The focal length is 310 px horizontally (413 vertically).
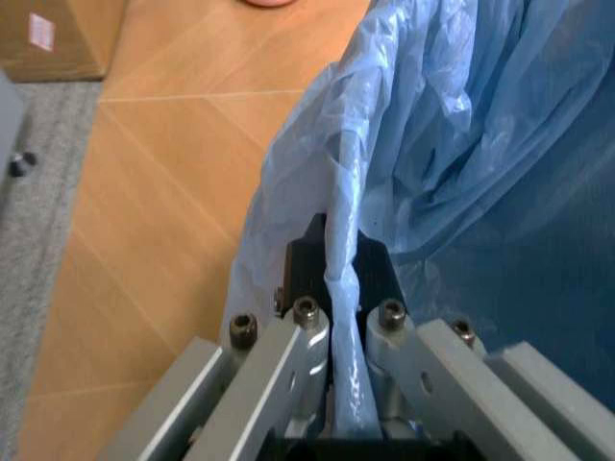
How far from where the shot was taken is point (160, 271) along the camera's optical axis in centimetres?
46.5

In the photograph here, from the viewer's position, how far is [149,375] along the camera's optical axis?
15.90 inches

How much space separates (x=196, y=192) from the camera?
1.712 feet

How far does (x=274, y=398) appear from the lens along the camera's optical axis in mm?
70

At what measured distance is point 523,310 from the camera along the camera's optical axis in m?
0.22

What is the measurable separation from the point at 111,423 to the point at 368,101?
430mm

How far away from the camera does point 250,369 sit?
7.2cm

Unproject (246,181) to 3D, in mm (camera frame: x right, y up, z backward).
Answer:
(-101, 64, -536)

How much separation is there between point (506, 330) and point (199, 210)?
435mm

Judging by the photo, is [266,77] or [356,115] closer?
[356,115]

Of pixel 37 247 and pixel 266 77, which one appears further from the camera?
pixel 266 77

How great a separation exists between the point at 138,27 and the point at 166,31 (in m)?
0.06

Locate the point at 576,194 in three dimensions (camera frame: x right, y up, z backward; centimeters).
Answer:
(16.2, 1.7, -18.5)

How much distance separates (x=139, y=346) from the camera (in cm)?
42.0

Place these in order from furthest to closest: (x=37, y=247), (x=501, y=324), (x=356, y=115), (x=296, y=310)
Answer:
(x=37, y=247)
(x=501, y=324)
(x=356, y=115)
(x=296, y=310)

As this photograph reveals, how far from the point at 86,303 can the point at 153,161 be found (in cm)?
20.1

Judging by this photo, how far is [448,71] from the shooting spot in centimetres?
15.9

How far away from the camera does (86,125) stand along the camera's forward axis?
0.56 metres

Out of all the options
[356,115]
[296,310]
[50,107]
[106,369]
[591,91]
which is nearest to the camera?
[296,310]

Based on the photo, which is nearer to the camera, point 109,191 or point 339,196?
point 339,196

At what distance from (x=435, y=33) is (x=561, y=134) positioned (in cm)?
9.6

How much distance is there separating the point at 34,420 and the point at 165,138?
35.8cm

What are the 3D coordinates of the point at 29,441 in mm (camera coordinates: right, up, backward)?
(-329, -187, -370)
